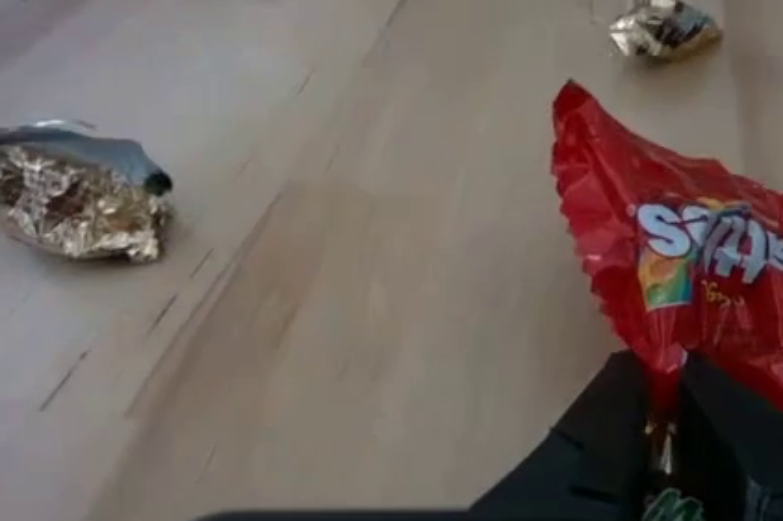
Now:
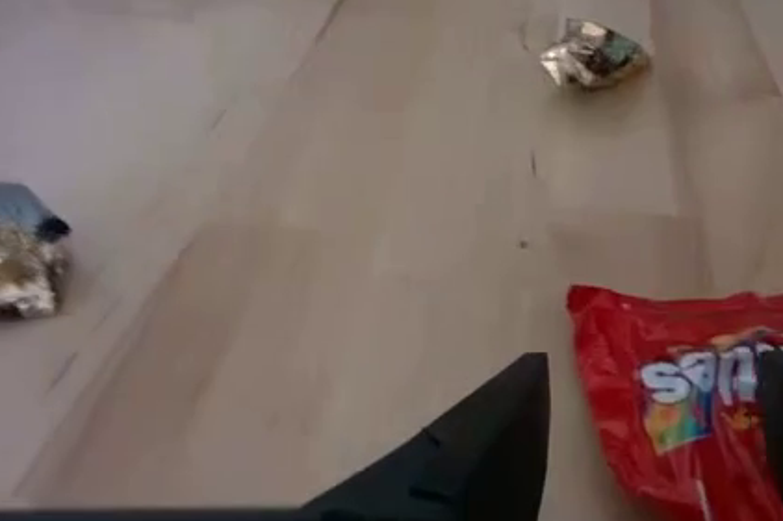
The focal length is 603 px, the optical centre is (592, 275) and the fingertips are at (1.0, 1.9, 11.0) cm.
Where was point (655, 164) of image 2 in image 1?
[724, 133]
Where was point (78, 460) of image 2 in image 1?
[175, 394]
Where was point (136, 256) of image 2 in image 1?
[228, 211]
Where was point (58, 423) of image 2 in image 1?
[157, 360]
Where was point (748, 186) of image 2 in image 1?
out of view
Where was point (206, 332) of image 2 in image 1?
[289, 281]
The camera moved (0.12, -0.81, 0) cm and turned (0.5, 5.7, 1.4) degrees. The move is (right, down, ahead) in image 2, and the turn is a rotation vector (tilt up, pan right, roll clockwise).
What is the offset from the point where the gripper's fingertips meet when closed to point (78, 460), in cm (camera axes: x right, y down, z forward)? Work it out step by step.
Match in image 1: (175, 394)
Lens distortion: small
With the camera's turn undone = (175, 394) rotated by (-0.5, -5.7, -1.4) degrees = (82, 421)
Parallax in y = 421 - 460 = -39 px
Pixels from centre = 421 - 275 = 146 px
Depth = (focal length * move down - pixels from centre * move ahead) / parallax = (603 * (-0.81) - 146 * 0) / (-39) = (-488.43 - 0) / (-39) = -488.43 / (-39) = 12.5 cm
Right of the camera ≈ -10.8 cm
Down from the camera ≈ 3.9 cm
Offset = (right, down, depth) - fingertips = (-10.8, 3.9, 12.5) - (1.0, 1.9, 11.0) = (-11.8, 2.0, 1.5) cm
Between the fingers? no
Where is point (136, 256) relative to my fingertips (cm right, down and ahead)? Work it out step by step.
Match in image 1: (228, 211)
Lens distortion: small
With the camera's turn undone = (228, 211) rotated by (-0.5, -5.7, -1.4) degrees = (139, 222)
Parallax in y = 222 - 256 = -34 px
Pixels from centre = 222 - 275 = -53 px
Depth = (focal length * move down - pixels from centre * move ahead) / parallax = (603 * (-0.81) - (-53) * 0) / (-34) = (-488.43 - 0) / (-34) = -488.43 / (-34) = 14.4 cm
Right of the camera = (x - centre x) * depth / focal length = (136 - 592) * 14.4 / 603 = -10.9 cm
Down from the camera = (y - centre y) * depth / focal length = (256 - 275) * 14.4 / 603 = -0.5 cm
Offset = (right, down, depth) - fingertips = (-10.9, -0.5, 14.4) - (1.0, 1.9, 11.0) = (-11.9, -2.4, 3.4) cm
Between the fingers? no
